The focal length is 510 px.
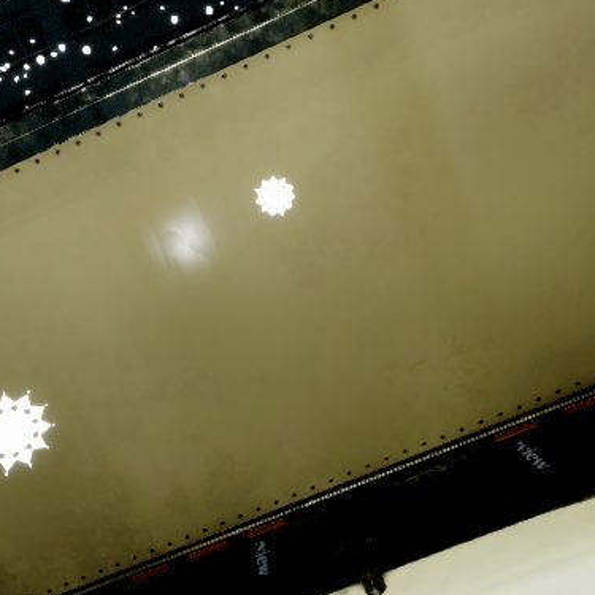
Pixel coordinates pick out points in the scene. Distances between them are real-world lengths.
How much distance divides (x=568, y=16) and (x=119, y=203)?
251cm

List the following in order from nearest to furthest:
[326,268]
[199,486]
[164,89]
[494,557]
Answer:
[164,89] → [326,268] → [199,486] → [494,557]

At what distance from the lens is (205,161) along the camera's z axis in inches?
104

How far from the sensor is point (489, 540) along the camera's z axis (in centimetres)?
383

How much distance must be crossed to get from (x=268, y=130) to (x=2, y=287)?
1.70 metres

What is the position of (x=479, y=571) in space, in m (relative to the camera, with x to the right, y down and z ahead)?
(1.16, 1.78, 3.63)

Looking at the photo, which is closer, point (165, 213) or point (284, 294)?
point (165, 213)

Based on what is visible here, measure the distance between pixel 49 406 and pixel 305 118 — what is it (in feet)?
7.17

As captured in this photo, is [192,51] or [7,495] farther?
[7,495]

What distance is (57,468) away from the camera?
294 centimetres

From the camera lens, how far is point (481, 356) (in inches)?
124

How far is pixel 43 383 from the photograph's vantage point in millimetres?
2798

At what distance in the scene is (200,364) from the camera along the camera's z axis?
291 centimetres

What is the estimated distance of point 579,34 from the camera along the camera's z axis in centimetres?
278

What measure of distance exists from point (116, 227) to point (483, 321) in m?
2.14

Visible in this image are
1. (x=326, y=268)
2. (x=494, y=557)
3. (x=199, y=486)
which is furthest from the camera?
(x=494, y=557)

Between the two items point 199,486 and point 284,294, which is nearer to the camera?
point 284,294

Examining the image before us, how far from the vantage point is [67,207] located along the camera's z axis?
8.45 ft

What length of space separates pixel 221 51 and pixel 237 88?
19 cm

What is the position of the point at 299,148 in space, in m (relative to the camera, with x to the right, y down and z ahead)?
(0.00, -0.80, 2.70)

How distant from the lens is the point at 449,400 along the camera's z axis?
3204mm

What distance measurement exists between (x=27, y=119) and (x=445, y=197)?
228 cm

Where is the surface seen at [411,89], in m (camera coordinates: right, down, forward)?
(0.58, -1.09, 2.71)
